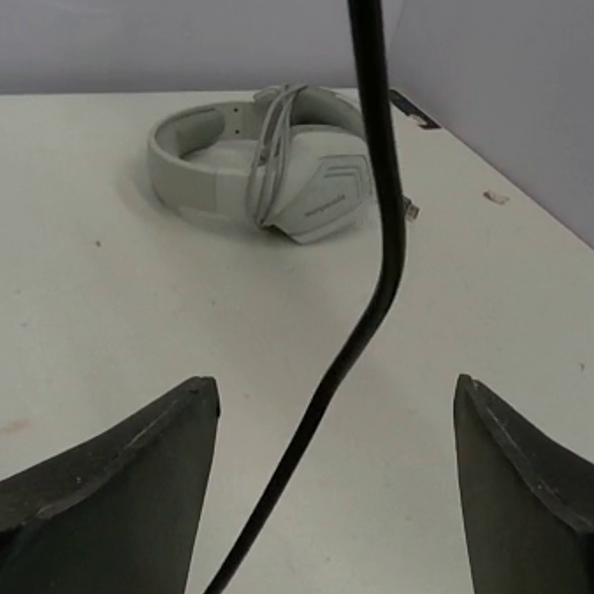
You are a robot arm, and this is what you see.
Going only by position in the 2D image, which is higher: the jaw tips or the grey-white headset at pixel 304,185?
the grey-white headset at pixel 304,185
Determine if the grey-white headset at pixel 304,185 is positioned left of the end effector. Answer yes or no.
yes
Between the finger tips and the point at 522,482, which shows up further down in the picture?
the point at 522,482
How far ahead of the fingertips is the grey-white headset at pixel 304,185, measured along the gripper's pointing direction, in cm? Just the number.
35.6
